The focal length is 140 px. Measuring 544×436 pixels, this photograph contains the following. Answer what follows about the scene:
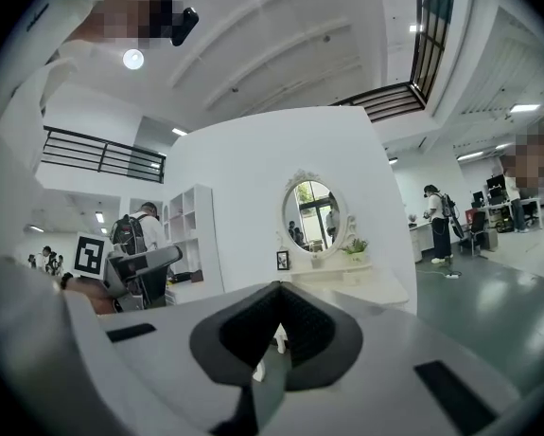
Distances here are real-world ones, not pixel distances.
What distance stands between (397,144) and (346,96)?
10.059 feet

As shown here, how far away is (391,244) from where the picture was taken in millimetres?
795

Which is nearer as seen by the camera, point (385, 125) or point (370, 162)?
point (370, 162)

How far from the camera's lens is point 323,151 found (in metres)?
1.071

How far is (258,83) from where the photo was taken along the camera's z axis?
3655mm

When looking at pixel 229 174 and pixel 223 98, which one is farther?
pixel 223 98

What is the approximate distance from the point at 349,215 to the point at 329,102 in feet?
16.473

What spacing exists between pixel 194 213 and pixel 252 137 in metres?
1.104

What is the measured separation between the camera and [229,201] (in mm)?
1622

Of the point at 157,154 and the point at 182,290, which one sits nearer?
the point at 182,290

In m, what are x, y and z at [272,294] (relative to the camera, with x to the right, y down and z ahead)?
(-0.001, 0.055, 0.096)

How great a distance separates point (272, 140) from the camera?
53.10 inches

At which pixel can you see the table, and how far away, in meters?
(355, 281), 0.712 meters

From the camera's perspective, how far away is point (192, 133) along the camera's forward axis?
2.363 m

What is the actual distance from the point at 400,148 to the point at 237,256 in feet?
12.601

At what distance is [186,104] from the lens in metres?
3.807

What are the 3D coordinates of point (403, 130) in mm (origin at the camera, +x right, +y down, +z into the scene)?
(2375, -1602, 1736)

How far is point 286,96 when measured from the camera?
411.0cm
